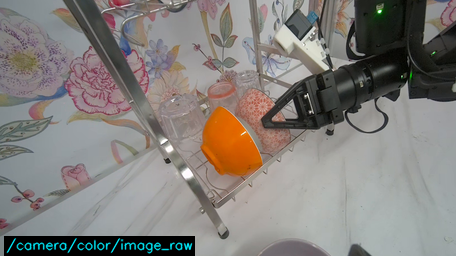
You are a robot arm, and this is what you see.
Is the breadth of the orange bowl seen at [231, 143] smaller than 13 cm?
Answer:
yes
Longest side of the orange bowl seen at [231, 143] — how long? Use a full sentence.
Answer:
The estimated length of the orange bowl seen at [231, 143] is 9.8 cm.
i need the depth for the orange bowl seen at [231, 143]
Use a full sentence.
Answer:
The distance between the lens and the orange bowl seen at [231, 143] is 26.2 cm.
